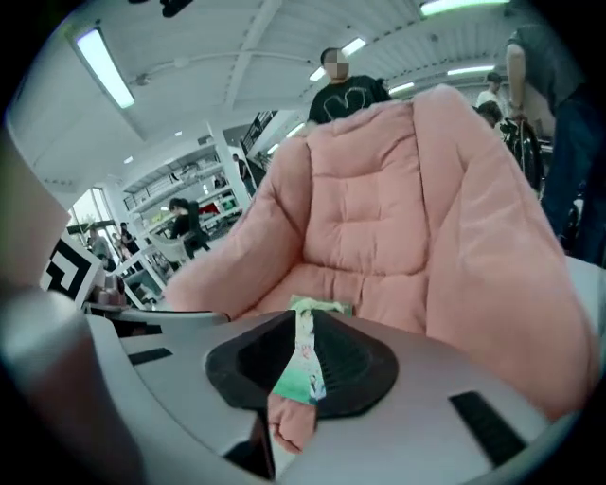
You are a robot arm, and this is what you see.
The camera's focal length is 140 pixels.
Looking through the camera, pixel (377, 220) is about 35 cm away.
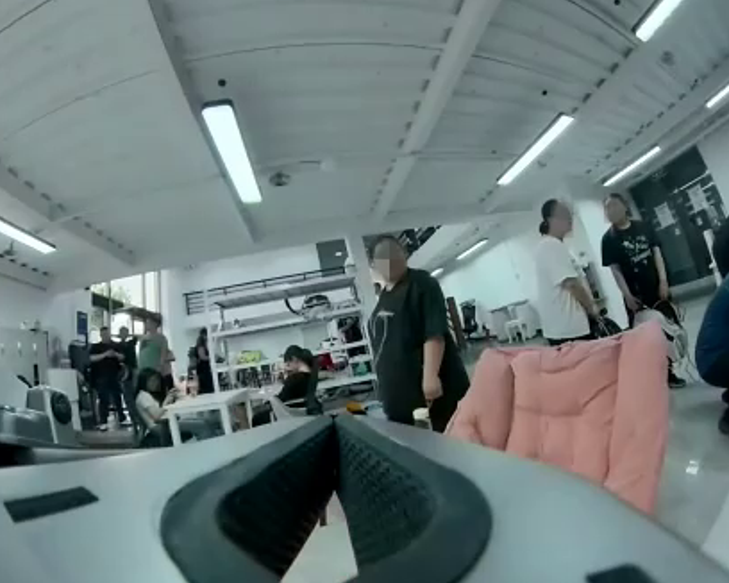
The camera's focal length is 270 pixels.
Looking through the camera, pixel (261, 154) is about 227 cm away.
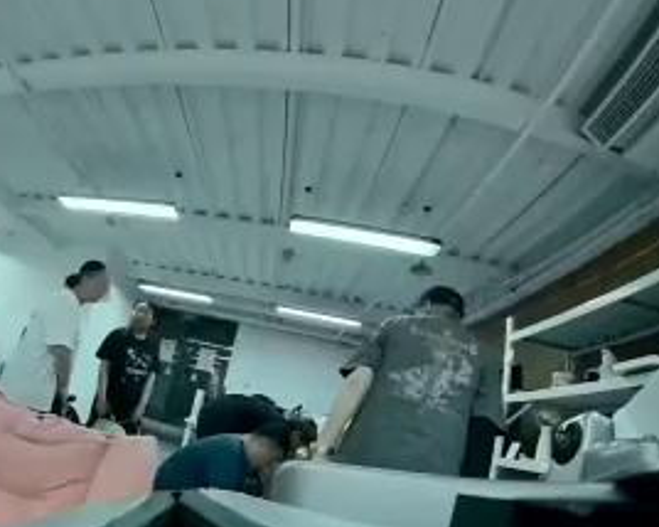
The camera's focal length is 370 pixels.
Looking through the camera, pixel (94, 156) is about 293 cm away.
